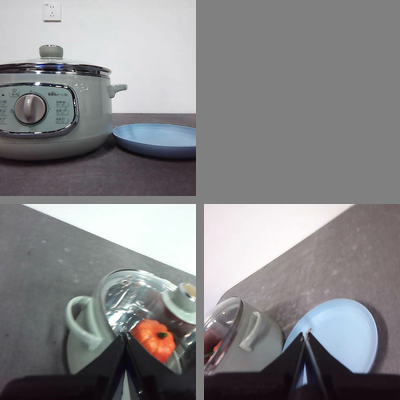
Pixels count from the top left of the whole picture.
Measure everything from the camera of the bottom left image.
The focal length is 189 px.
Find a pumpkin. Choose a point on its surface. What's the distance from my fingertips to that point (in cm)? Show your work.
Where the fingertips would meet: at (125, 338), depth ≈ 13.3 cm
Pumpkin: at (155, 339), depth ≈ 30.6 cm
Forward = object depth − fingertip depth = 30.6 − 13.3 = 17.3 cm
Right of the fingertips ≈ 4.9 cm
Down from the fingertips ≈ 3.6 cm
Total distance = √(forward² + right² + down²) = √(17.3² + 4.9² + 3.6²) = 18.3 cm
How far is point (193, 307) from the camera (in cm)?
26.0
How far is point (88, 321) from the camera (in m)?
0.24
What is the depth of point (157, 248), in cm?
90.9
